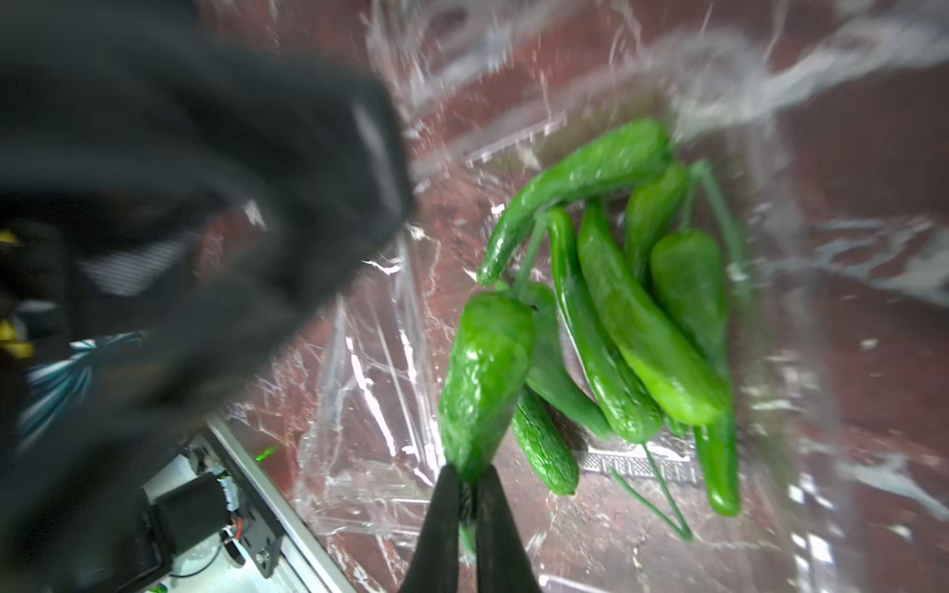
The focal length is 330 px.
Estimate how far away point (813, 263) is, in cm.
12.3
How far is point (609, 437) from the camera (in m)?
0.168
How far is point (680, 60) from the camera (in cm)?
13.7
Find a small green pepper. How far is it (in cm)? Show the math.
Pixel: (479, 386)
Opposite edges: (446, 377), (517, 398)
Size in pixels = √((517 − 446)² + (398 − 377)²) = 74 px
Physical size ≈ 2.3 cm
Depth = focal length × physical size / size in pixels = 330 × 2.3 / 74 = 10.3 cm
